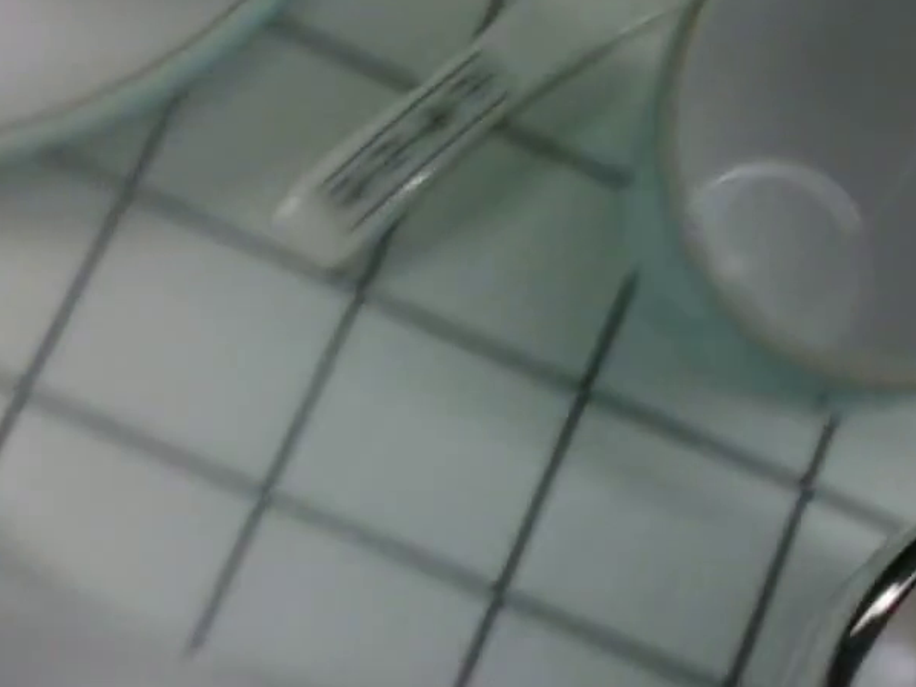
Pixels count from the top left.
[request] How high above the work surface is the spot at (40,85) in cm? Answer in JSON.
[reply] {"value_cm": 1.6}
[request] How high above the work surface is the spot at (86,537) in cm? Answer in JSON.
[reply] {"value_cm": 0.0}
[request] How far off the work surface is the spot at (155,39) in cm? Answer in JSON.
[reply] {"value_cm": 1.7}
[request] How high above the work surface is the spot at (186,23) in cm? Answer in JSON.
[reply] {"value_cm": 1.8}
